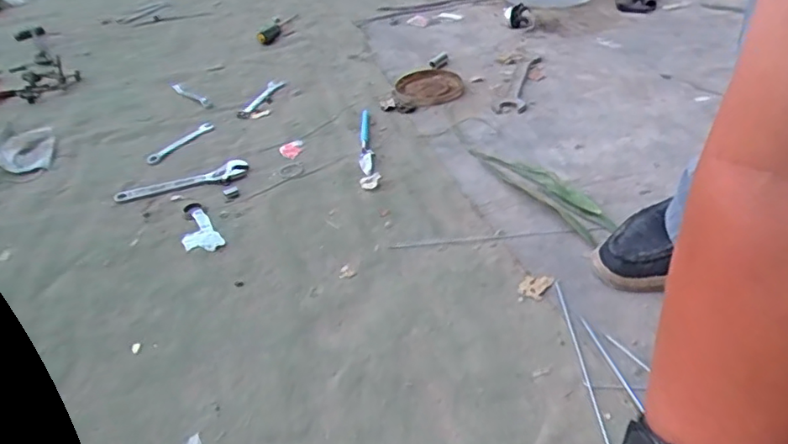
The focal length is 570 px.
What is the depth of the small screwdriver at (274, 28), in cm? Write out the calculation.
Edge pixels: (261, 44), (296, 14)
Actual span parallel to the image plane ≈ 11.5 cm
Apparent span = √((296 − 261)² + (44 − 14)²) = 46 px
Depth = focal length × actual span / apparent span = 570 × 11.5 / 46 = 142.5 cm
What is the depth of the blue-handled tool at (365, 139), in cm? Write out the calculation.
Edge pixels: (366, 110), (366, 176)
Actual span parallel to the image plane ≈ 10.8 cm
Apparent span = 176 − 110 = 66 px
Depth = focal length × actual span / apparent span = 570 × 10.8 / 66 = 93.3 cm
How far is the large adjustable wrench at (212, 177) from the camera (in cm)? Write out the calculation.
Edge pixels: (116, 202), (249, 164)
Actual span parallel to the image plane ≈ 21.0 cm
Apparent span = √((249 − 116)² + (202 − 164)²) = 138 px
Depth = focal length × actual span / apparent span = 570 × 21.0 / 138 = 86.7 cm
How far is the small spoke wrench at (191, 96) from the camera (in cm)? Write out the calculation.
Edge pixels: (171, 85), (212, 106)
Actual span parallel to the image plane ≈ 9.0 cm
Apparent span = √((212 − 171)² + (106 − 85)²) = 46 px
Depth = focal length × actual span / apparent span = 570 × 9.0 / 46 = 111.5 cm
